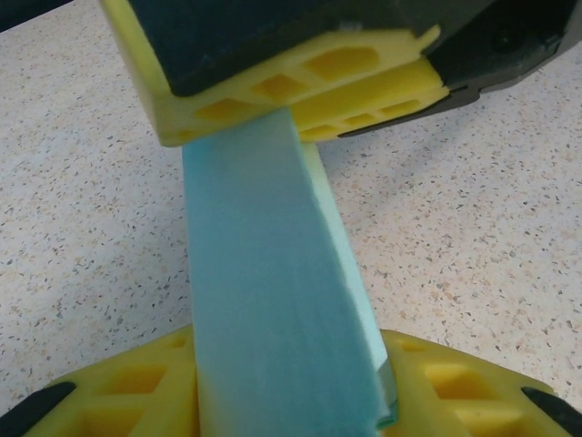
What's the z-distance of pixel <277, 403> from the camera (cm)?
About 6.6 cm.

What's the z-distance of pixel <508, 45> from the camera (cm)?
About 6.9 cm.

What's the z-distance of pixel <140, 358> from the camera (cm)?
About 7.3 cm.

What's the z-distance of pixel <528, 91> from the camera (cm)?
About 26.0 cm.

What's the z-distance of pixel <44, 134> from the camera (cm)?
About 28.1 cm.

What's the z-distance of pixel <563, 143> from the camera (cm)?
About 22.9 cm.

